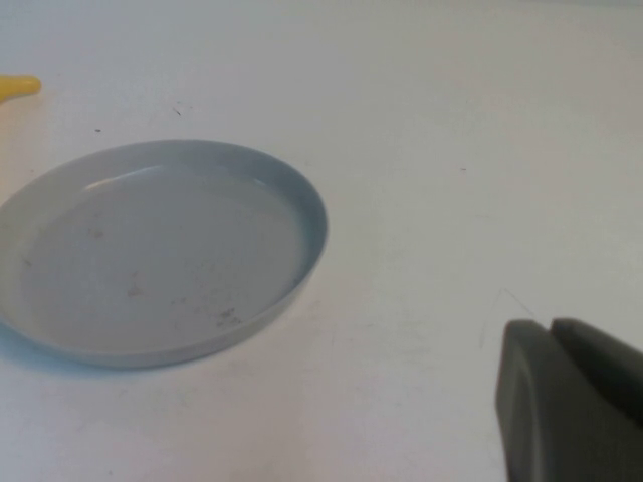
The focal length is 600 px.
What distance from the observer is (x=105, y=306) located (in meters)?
0.32

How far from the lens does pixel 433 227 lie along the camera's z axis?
1.273 feet

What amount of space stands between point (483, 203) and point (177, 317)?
221 millimetres

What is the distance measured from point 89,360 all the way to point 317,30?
1.478 ft

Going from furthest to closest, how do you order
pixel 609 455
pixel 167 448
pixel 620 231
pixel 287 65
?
pixel 287 65
pixel 620 231
pixel 167 448
pixel 609 455

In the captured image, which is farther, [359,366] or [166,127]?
[166,127]

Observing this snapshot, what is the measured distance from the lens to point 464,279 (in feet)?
1.16

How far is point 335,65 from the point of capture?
563 mm

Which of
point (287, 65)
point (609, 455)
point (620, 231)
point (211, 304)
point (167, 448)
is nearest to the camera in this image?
point (609, 455)

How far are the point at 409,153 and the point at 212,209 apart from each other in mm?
162

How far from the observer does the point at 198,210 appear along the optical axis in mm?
380

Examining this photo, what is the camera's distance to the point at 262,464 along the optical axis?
0.847 ft

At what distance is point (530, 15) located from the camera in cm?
70.1

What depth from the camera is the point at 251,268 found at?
0.34 metres

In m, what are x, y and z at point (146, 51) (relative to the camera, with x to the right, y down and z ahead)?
(-0.154, -0.181, 0.561)

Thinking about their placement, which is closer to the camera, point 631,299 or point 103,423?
point 103,423

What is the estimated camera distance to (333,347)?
0.31 meters

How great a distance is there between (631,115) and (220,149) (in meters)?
0.36

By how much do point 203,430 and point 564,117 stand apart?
15.89 inches

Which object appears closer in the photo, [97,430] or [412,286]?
[97,430]

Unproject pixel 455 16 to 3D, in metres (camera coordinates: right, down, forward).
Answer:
(0.160, -0.259, 0.682)

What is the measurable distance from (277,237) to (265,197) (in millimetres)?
39

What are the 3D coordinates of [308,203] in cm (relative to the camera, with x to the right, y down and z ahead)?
(-0.3, -2.8, 37.5)
